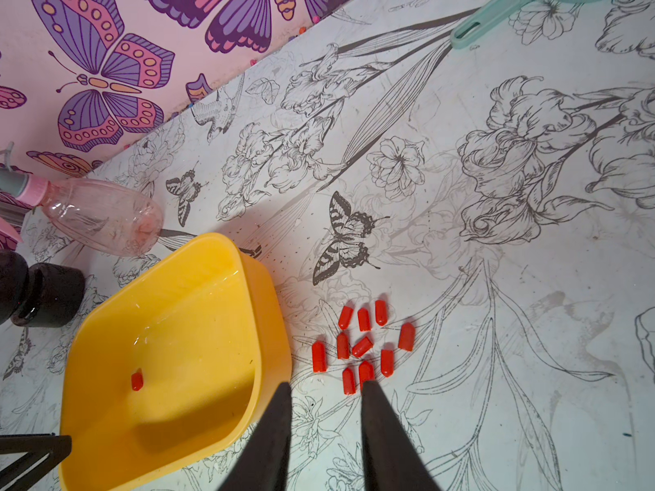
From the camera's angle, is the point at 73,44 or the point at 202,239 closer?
the point at 202,239

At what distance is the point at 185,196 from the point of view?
39.7cm

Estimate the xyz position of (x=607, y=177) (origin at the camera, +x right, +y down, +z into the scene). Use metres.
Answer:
(0.197, -0.044, 0.194)

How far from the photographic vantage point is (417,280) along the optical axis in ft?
0.754

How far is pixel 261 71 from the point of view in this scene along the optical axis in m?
0.399

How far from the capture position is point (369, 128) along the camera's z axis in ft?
0.954

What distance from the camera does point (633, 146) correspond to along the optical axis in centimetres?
19.2

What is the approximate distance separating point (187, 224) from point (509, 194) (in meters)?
0.373

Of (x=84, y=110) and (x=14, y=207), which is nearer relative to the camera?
(x=84, y=110)

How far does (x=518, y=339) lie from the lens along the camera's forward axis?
0.628 ft

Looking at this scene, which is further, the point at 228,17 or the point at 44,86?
the point at 44,86

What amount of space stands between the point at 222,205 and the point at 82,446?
27.4cm

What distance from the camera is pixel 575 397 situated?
0.172 metres

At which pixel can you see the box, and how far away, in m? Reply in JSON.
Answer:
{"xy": [178, 340], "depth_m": 0.322}

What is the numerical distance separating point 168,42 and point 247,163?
225mm

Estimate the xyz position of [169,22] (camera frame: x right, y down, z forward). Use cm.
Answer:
(-22.1, -29.1, 38.0)

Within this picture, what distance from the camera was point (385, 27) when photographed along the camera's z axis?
319mm

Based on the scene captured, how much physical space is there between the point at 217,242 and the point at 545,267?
0.862ft
